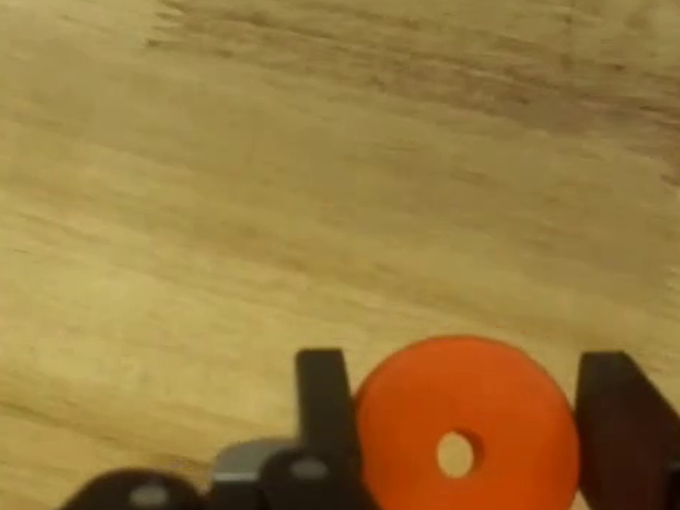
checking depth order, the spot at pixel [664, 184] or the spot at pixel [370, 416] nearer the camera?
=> The spot at pixel [370, 416]
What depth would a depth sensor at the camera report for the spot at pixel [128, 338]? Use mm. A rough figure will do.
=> About 239 mm
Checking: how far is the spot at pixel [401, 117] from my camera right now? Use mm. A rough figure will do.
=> About 251 mm
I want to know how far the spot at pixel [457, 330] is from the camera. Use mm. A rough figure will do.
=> About 247 mm
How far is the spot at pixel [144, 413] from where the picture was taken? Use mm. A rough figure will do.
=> About 237 mm
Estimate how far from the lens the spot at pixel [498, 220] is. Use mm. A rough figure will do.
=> About 251 mm
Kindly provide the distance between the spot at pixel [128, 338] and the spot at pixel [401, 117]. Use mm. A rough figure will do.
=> About 81 mm
